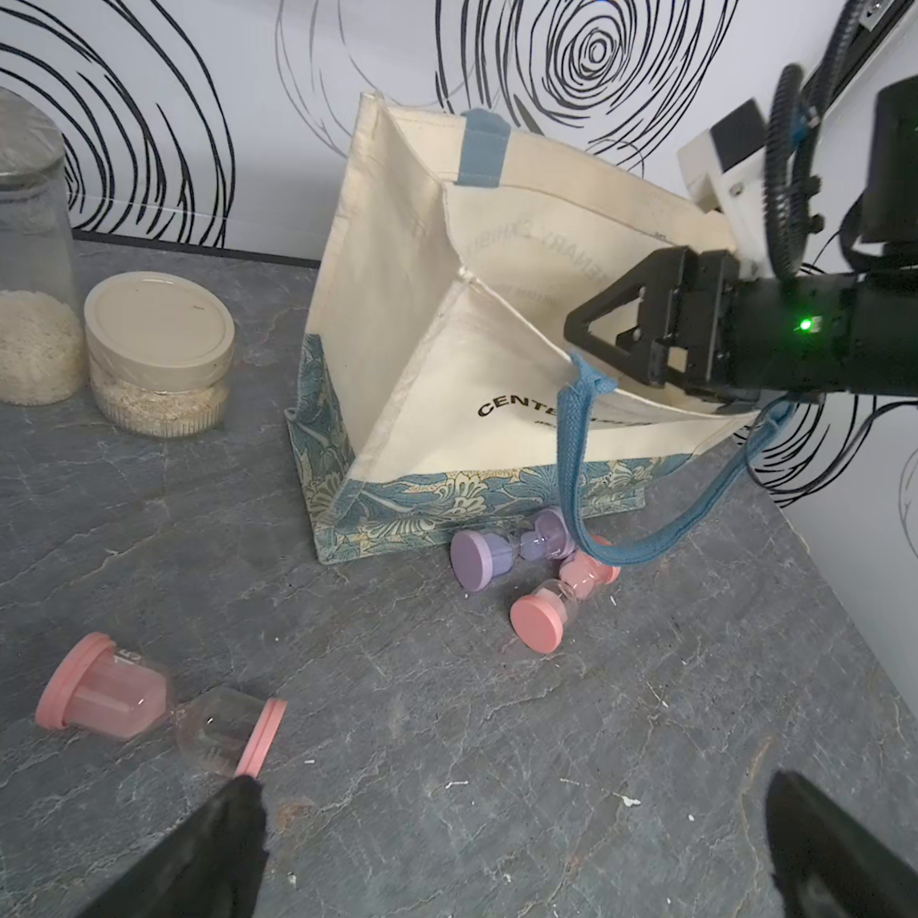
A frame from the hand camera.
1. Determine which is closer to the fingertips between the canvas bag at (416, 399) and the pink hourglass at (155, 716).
Of the two candidates, the canvas bag at (416, 399) and the pink hourglass at (155, 716), the one nearest the TCP is the canvas bag.
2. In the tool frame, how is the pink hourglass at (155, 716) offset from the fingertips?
In the gripper's frame, the offset from the fingertips to the pink hourglass at (155, 716) is 18.3 cm left, 13.4 cm down and 13.3 cm forward.
